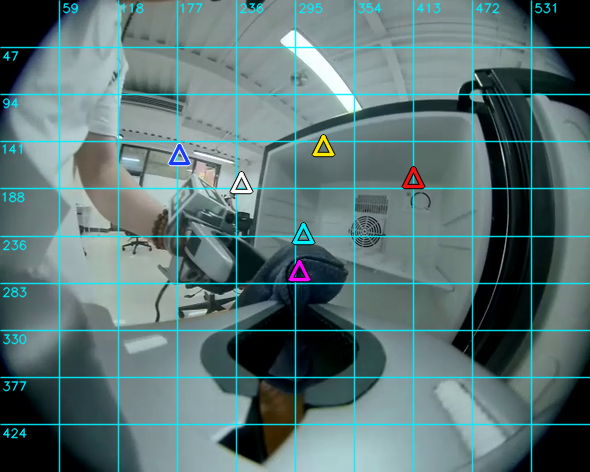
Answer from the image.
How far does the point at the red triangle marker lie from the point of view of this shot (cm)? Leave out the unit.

24.4

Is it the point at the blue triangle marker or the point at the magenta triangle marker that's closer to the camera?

point at the magenta triangle marker

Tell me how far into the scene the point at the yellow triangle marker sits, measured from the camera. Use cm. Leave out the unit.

23.4

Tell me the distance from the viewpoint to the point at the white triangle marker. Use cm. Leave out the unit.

392.3

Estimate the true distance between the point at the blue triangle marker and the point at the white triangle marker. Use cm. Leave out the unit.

214.3

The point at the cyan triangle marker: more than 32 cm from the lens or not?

yes

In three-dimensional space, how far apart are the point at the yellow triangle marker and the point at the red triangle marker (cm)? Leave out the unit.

21.5

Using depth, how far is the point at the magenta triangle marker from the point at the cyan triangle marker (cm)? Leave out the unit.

33.3

